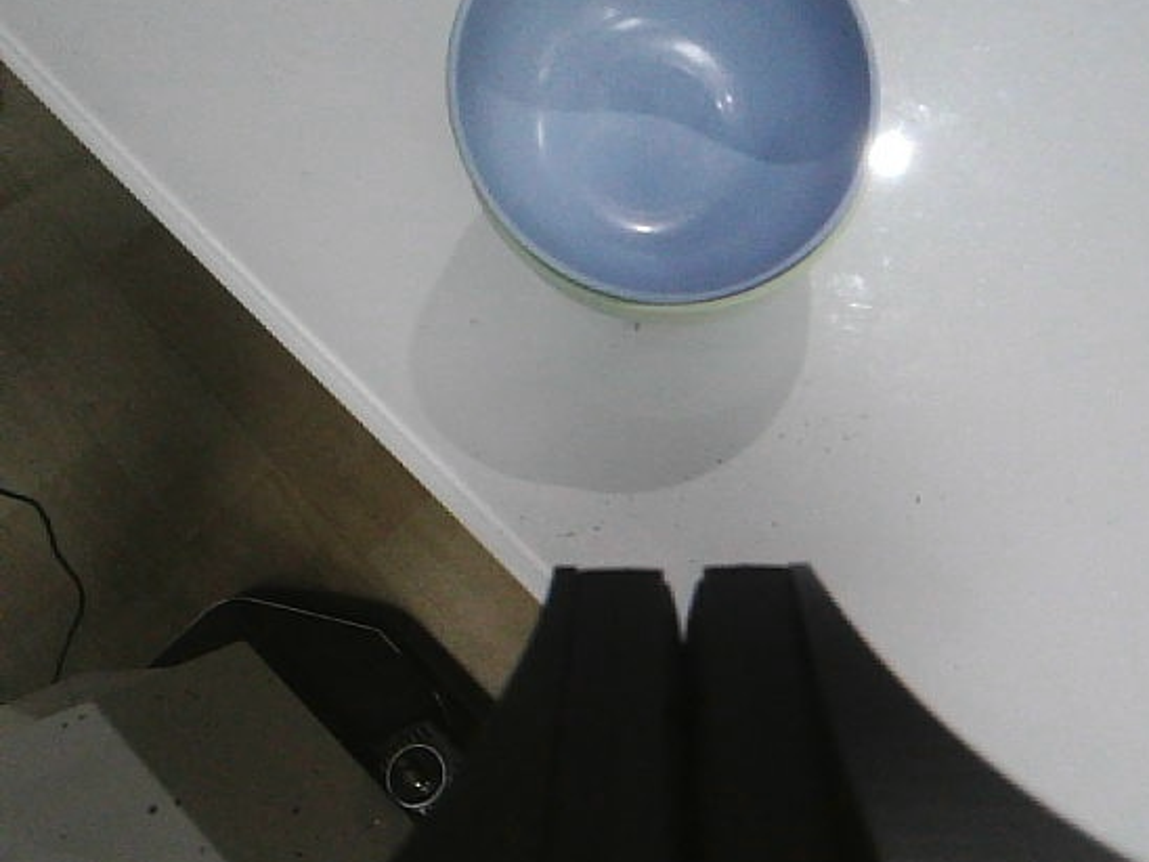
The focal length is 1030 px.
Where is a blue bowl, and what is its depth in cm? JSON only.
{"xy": [663, 80], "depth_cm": 38.0}
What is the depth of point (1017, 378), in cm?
37.2
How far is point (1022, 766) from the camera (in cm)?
33.0
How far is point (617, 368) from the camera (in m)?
0.374
